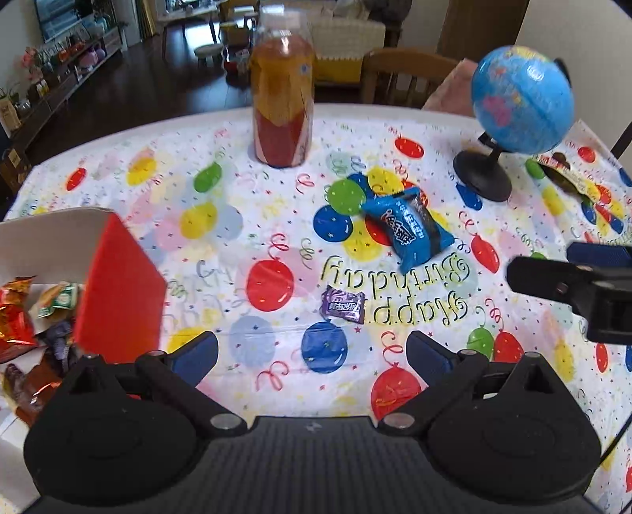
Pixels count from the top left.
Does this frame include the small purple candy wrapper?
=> yep
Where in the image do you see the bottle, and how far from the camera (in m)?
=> (283, 95), 0.257 metres
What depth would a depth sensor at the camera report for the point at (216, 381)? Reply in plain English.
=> Maybe 0.214 metres.
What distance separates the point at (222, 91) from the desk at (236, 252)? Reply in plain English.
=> ~2.073 metres
